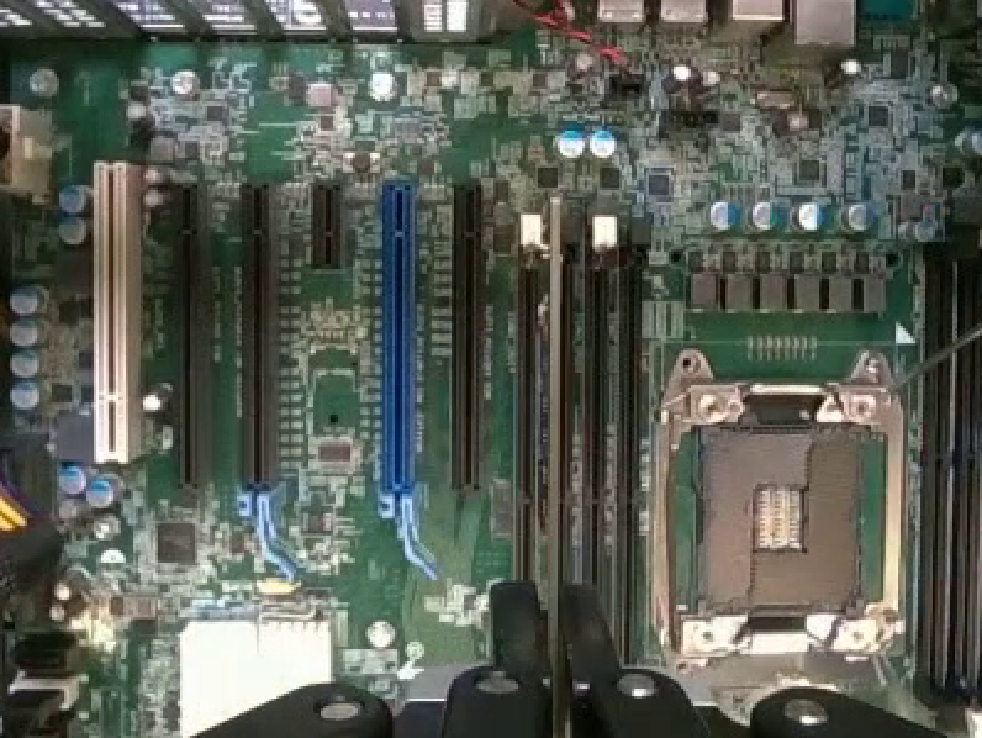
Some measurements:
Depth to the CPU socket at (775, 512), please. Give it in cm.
29.6 cm.
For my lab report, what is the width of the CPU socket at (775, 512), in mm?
77 mm.
